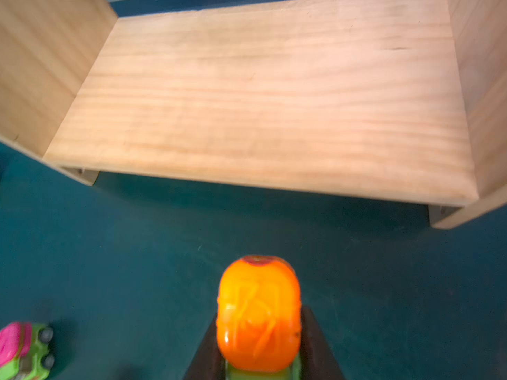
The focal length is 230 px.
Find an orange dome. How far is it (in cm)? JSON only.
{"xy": [260, 289], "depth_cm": 6.9}
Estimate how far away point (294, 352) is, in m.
0.068
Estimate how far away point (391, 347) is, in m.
0.176
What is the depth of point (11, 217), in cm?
30.3
